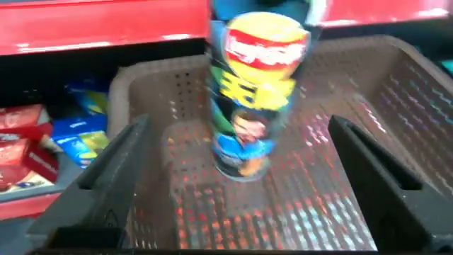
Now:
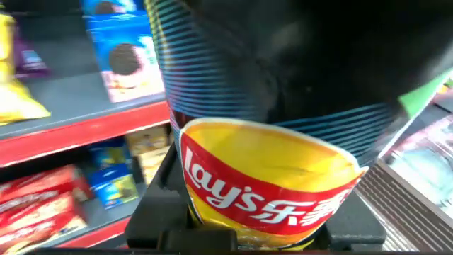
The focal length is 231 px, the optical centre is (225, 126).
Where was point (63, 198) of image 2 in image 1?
[18, 145]
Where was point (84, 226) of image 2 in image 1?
[51, 184]
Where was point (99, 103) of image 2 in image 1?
out of view
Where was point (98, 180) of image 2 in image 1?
[60, 131]
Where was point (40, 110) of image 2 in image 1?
out of view
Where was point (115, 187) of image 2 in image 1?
[85, 144]
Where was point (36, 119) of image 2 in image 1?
out of view
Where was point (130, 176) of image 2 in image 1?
[104, 132]
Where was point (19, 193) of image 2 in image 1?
out of view
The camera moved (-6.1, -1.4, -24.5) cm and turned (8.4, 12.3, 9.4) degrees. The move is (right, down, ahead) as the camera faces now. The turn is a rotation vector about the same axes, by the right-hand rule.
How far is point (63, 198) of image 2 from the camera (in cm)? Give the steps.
Same point in image 1: (18, 145)
Lens distortion: small
Corrected for the turn = (18, 145) rotated by (-8.4, -12.3, -9.4) degrees = (-95, 240)
Shift in x = -95 - 63 = -158 px
Pixels from centre = -95 - 225 = -320 px
Depth = (focal length * move right - pixels from centre * move ahead) / shift = (231 * (-6.1) - (-320) * (-24.5)) / (-158) = (-1409.1 - 7840) / (-158) = -9249.1 / (-158) = 58.5 cm
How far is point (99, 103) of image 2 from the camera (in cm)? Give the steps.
Same point in image 1: out of view, so can't triangulate
Depth by eye ≈ 41.0 cm
